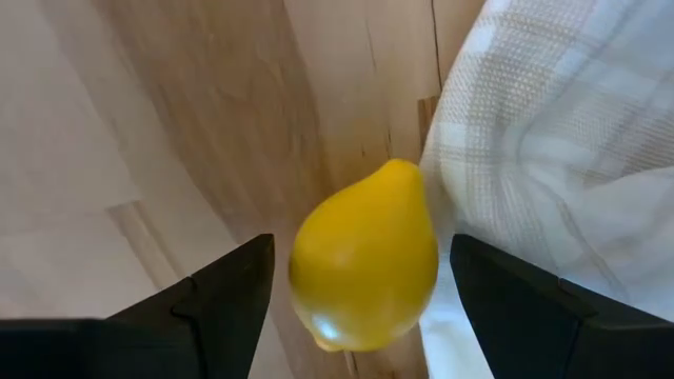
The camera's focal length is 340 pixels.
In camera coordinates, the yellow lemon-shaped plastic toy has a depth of 92 mm.
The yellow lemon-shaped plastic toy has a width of 44 mm.
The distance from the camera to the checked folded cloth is 108 mm.
